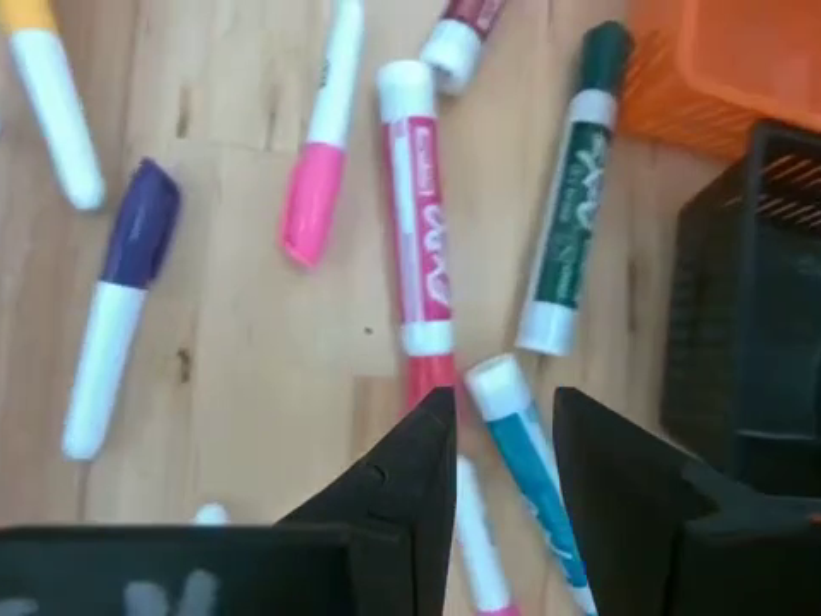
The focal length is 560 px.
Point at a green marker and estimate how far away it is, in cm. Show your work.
Position in the image: (546, 327)
Edges: (553, 183), (600, 192)
Apparent span = sqrt((600 - 553)^2 + (192 - 183)^2) = 48 px
Actual span ≈ 1.6 cm
Depth = focal length * actual span / apparent span = 560 * 1.6 / 48 = 18.7 cm
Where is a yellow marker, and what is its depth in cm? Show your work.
Position in the image: (79, 178)
Edges: (35, 108), (76, 92)
Apparent span = sqrt((76 - 35)^2 + (108 - 92)^2) = 44 px
Actual span ≈ 1.2 cm
Depth = focal length * actual span / apparent span = 560 * 1.2 / 44 = 15.3 cm
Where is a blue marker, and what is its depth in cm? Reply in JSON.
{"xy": [496, 384], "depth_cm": 17.7}
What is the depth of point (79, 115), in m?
0.16
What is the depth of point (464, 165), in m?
0.19
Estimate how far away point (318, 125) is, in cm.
17.2
